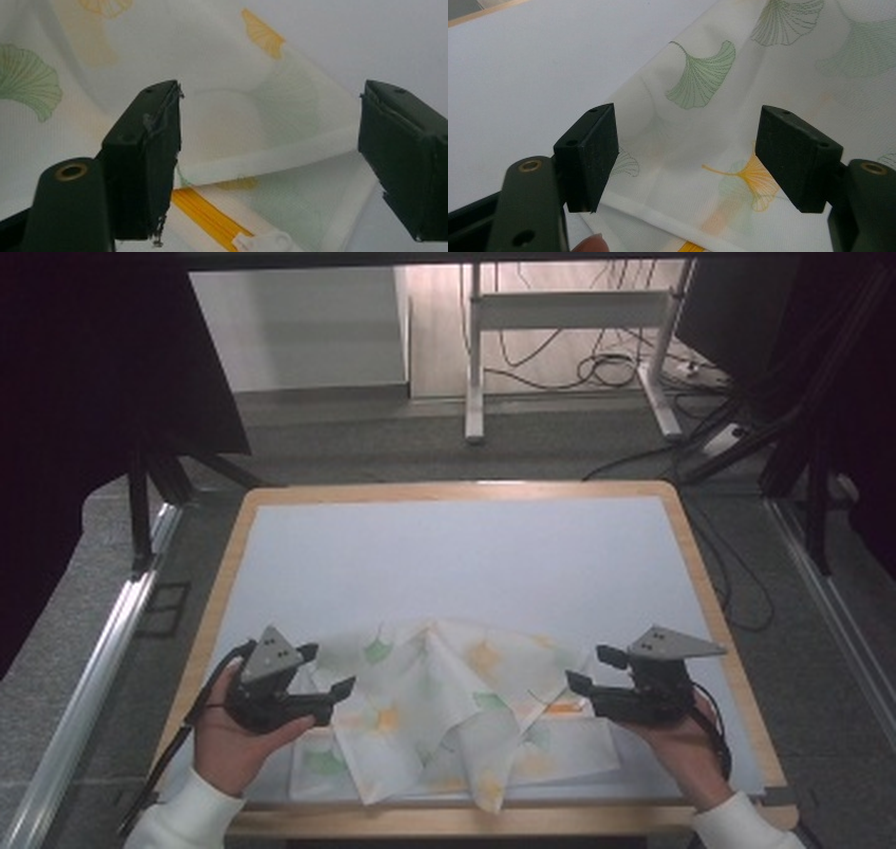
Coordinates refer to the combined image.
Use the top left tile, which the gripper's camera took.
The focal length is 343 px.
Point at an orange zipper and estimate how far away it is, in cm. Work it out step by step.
Pixel: (211, 216)
Endpoints: (206, 233), (221, 213)
Size in pixels = √((221 − 206)² + (233 − 213)²) = 25 px
True size ≈ 1.1 cm
Depth = focal length × true size / size in pixels = 343 × 1.1 / 25 = 15.1 cm
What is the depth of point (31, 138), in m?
0.206
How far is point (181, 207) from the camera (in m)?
0.167
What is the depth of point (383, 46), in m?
0.215
